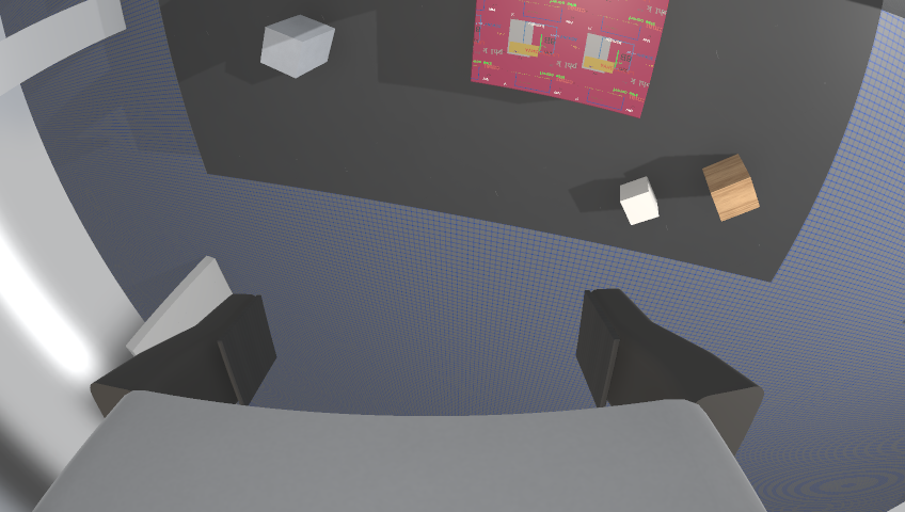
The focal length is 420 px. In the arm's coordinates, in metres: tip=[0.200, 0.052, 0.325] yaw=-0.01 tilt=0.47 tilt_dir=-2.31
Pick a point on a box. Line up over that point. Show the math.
Box: pixel (570, 49)
Spot straight below the gripper: (553, 57)
Gap right in the picture ≈ 0.012 m
Gap up in the picture ≈ 0.008 m
Picture right, in the arm's axes = (cos(yaw), sin(yaw)) = (cos(-0.01), sin(-0.01)) = (1.000, -0.010)
Picture up, in the arm's axes = (-sin(yaw), cos(yaw)) = (0.010, 1.000)
Move = gap right * picture right + gap up * picture up = 0.012 * (1.000, -0.010) + 0.008 * (0.010, 1.000) = (0.012, 0.008) m
New position = tip + move = (0.200, 0.052) + (0.012, 0.008) = (0.212, 0.060) m
Distance to move = sqrt(0.012^2 + 0.008^2) = 0.014 m
Lined up before moving (within 0.02 m)? 0.014 < 0.02, so yes
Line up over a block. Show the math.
Block: pixel (638, 201)
Spot straight below the gripper: (553, 57)
Gap right in the picture ≈ 0.096 m
Gap up in the picture ≈ -0.137 m
Picture right, in the arm's axes = (cos(yaw), sin(yaw)) = (cos(-0.01), sin(-0.01)) = (1.000, -0.010)
Picture up, in the arm's axes = (-sin(yaw), cos(yaw)) = (0.010, 1.000)
Move = gap right * picture right + gap up * picture up = 0.096 * (1.000, -0.010) + (-0.137) * (0.010, 1.000) = (0.095, -0.138) m
New position = tip + move = (0.200, 0.052) + (0.095, -0.138) = (0.295, -0.086) m
Distance to move = sqrt(0.095^2 + (-0.138)^2) = 0.168 m
Lined up before moving (within 0.02 m)? 0.168 >= 0.02, so no
